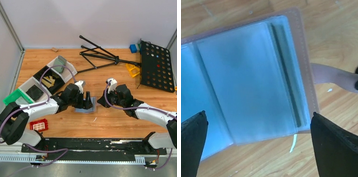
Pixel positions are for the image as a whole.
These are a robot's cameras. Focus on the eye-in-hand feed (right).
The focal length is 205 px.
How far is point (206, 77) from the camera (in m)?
0.162
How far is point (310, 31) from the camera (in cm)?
21.5
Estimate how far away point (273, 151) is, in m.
0.221
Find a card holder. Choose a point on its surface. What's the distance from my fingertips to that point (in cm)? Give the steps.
Where the fingertips would meet: pixel (259, 117), depth ≈ 14.9 cm
Card holder: pixel (213, 82), depth ≈ 16.2 cm
Ahead = object depth - fingertip depth = 16.2 - 14.9 = 1.3 cm
Right of the fingertips ≈ -3.6 cm
Down from the fingertips ≈ -2.6 cm
Distance = √(ahead² + right² + down²) = √(1.3² + (-3.6)² + (-2.6)²) = 4.6 cm
